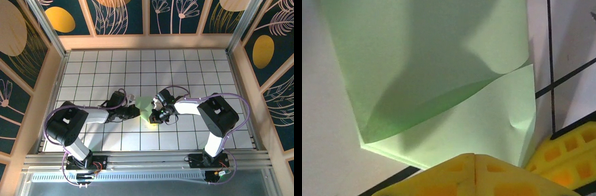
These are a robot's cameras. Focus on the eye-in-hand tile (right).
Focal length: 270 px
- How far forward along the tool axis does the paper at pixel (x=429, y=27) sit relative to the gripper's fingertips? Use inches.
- 1.1 in.
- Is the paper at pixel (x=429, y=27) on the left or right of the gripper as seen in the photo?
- Left.
